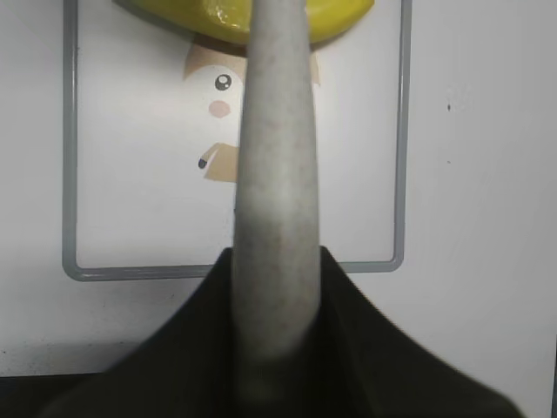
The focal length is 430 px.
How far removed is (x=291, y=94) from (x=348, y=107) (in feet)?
0.660

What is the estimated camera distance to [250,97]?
0.312 ft

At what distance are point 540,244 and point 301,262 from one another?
29.8cm

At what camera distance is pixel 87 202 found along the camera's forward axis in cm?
26.2

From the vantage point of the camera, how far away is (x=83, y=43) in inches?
10.18

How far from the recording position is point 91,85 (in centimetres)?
26.0

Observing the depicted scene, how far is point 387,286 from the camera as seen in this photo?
30.2 centimetres

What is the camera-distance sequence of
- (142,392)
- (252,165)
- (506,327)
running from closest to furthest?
(142,392) < (252,165) < (506,327)

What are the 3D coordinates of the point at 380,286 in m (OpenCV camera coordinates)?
(0.071, 0.066, 0.302)

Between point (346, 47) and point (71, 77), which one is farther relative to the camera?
point (346, 47)

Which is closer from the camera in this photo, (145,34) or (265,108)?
(265,108)

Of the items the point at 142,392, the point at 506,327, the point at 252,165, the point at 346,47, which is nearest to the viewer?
the point at 142,392

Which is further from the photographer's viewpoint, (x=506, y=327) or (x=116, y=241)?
(x=506, y=327)

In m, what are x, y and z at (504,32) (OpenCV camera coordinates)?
(0.159, -0.114, 0.306)

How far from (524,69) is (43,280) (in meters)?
0.354

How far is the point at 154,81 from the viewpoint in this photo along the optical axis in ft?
0.871

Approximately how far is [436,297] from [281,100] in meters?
0.261

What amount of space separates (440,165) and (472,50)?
0.084 metres

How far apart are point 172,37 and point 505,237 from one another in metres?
0.269

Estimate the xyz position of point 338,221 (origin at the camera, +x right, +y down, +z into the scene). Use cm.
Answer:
(3.9, 1.9, 28.9)

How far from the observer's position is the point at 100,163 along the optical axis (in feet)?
0.861

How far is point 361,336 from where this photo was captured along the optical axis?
0.077 m

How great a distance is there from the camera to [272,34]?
0.096m
